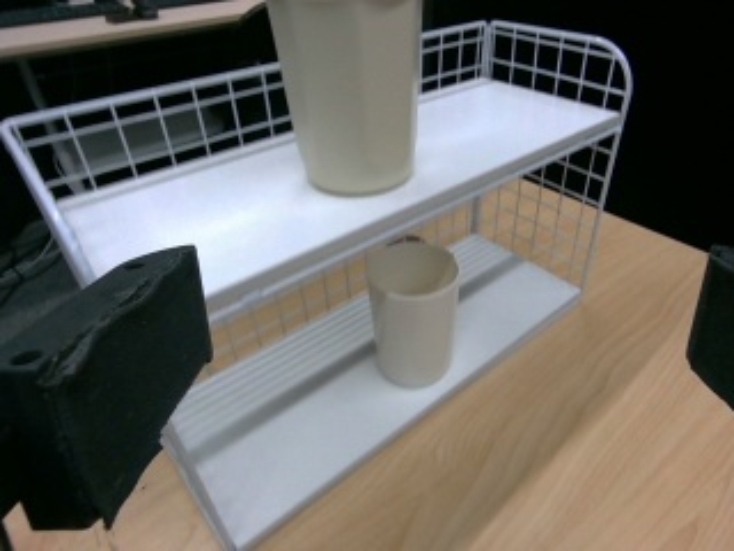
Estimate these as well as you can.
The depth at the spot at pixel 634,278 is 53.8 centimetres.
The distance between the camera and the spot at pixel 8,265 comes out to 182.3 centimetres.
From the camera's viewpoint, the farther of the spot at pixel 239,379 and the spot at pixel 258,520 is the spot at pixel 239,379.
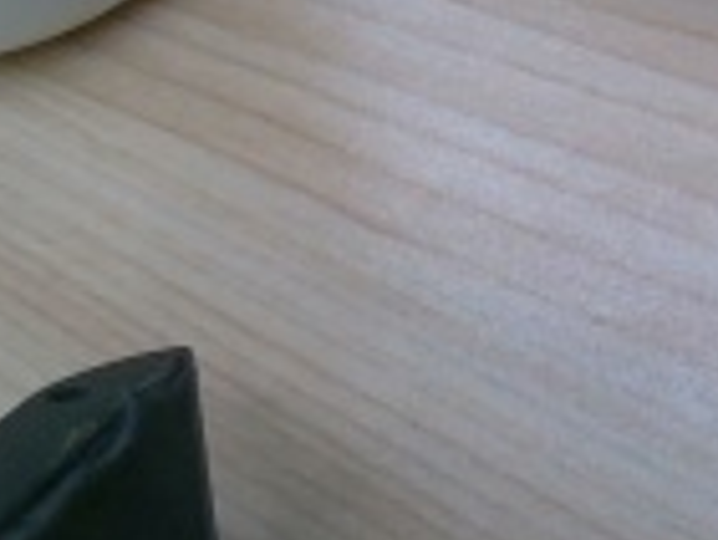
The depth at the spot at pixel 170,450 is 8.3 centimetres.
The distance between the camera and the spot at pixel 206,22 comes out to 13.8 centimetres.
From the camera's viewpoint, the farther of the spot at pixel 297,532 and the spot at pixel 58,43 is the spot at pixel 58,43.
